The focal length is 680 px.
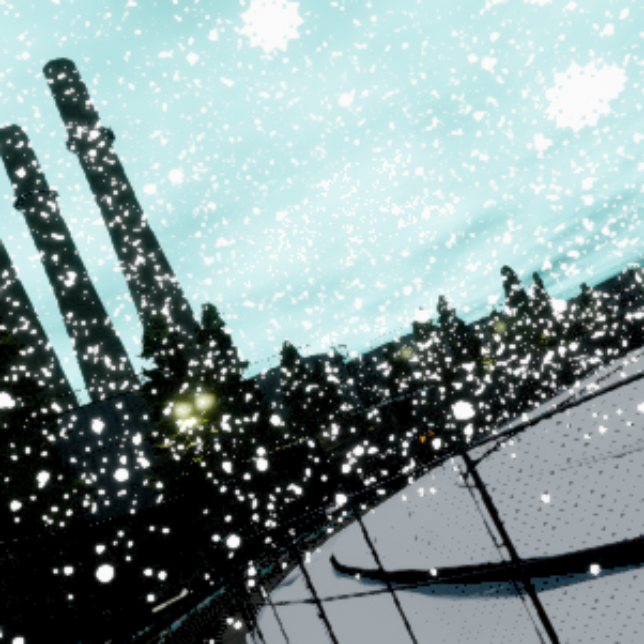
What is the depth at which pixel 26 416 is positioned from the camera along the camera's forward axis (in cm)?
4027

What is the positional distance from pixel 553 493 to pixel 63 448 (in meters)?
38.5

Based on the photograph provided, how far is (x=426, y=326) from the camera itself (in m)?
74.3

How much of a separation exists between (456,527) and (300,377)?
146ft

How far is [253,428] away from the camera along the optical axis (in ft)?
164

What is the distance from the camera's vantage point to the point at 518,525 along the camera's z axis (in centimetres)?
1173

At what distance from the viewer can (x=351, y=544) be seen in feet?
72.1

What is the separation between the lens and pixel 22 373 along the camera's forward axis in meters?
41.5

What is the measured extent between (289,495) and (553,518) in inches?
1133

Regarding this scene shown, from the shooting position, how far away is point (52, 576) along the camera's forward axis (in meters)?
20.4

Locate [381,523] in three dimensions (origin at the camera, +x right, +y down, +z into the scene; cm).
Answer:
(228, 728, 2412)

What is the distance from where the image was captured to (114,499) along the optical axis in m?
45.0

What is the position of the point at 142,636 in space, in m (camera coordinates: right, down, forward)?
(-6.20, 11.32, 25.06)

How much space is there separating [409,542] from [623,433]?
7.31 meters

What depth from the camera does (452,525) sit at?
15554 millimetres

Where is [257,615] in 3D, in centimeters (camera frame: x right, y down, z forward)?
(-149, 744, 1730)
